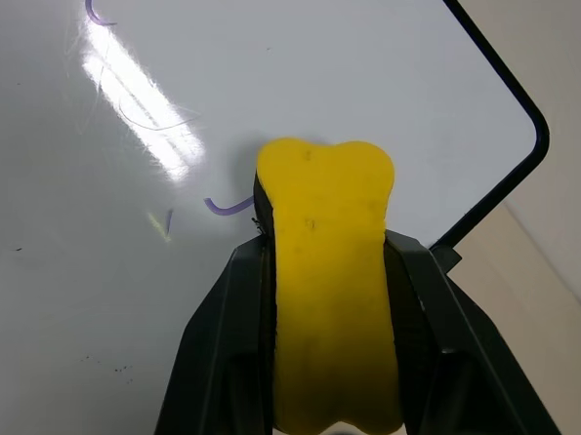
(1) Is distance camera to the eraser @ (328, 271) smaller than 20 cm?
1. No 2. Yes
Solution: 2. Yes
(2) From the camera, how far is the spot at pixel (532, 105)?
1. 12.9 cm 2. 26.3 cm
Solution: 1. 12.9 cm
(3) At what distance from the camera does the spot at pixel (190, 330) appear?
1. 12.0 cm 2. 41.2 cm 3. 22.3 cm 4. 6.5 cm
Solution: 4. 6.5 cm
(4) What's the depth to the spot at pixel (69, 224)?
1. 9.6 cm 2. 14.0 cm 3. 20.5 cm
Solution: 1. 9.6 cm
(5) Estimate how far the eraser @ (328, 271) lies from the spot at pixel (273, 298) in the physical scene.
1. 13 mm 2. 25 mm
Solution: 1. 13 mm
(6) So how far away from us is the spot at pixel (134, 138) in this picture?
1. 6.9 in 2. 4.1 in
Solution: 2. 4.1 in
